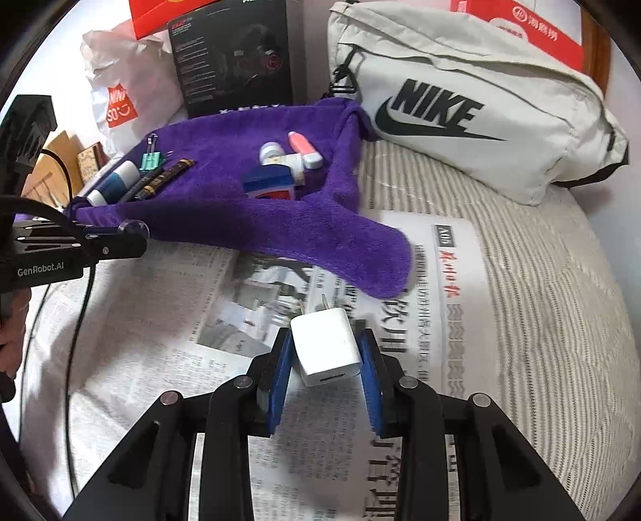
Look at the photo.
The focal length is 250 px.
Measured side to side, is the white charger plug larger than 6 centimetres?
Options: No | Yes
Answer:
No
Depth estimate for the white charger plug, please.
Options: 35.6 centimetres | 19.1 centimetres | 10.2 centimetres
Answer:
10.2 centimetres
